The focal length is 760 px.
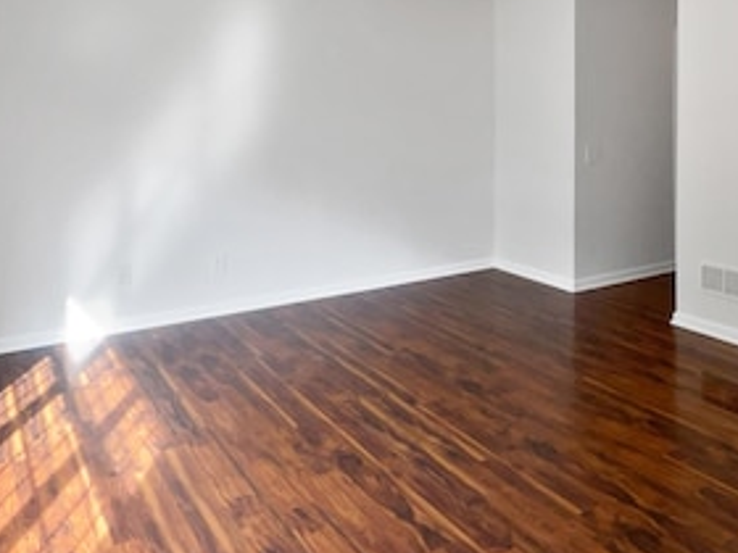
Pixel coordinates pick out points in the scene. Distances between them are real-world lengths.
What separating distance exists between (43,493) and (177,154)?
2724mm

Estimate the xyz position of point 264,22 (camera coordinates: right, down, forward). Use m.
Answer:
(-0.75, -1.91, 5.65)

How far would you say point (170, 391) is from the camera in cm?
451

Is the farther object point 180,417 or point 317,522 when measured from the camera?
point 180,417

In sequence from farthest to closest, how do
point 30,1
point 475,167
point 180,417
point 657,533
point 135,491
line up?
point 475,167 → point 30,1 → point 180,417 → point 135,491 → point 657,533

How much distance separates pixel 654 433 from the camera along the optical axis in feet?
11.6

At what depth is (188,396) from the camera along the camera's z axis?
14.5 feet

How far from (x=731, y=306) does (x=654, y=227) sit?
184 cm

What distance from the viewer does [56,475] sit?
3.63 metres

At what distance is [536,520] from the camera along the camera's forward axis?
293cm

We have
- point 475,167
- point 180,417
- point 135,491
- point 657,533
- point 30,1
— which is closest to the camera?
point 657,533

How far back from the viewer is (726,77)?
4.36m

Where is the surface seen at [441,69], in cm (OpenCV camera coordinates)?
(64, -179, 634)

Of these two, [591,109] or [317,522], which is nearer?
[317,522]

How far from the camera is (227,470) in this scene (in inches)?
140

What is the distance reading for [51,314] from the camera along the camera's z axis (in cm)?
546

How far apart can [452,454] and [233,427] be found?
3.60ft

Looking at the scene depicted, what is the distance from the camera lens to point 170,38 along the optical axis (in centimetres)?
541

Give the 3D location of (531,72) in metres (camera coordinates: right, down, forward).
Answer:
(1.39, -1.75, 6.17)

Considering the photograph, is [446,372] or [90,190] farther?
[90,190]

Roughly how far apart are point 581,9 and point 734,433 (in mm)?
3577

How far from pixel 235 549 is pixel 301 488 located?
0.44 m

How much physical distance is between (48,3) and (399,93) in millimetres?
2550
